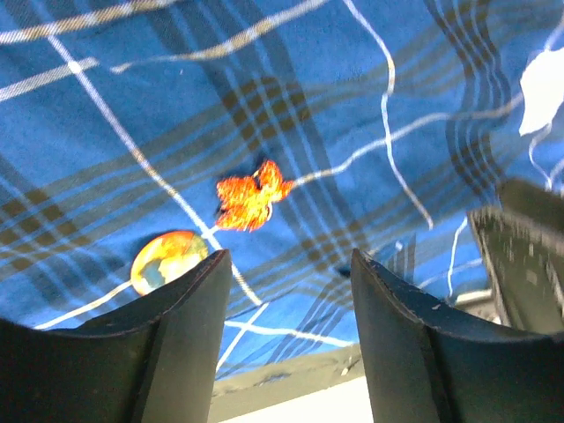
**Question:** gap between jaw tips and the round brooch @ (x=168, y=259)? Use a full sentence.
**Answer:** The round brooch @ (x=168, y=259) sits 0.075 m from the gripper's fingertips.

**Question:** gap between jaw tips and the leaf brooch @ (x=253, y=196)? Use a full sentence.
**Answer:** The leaf brooch @ (x=253, y=196) sits 0.050 m from the gripper's fingertips.

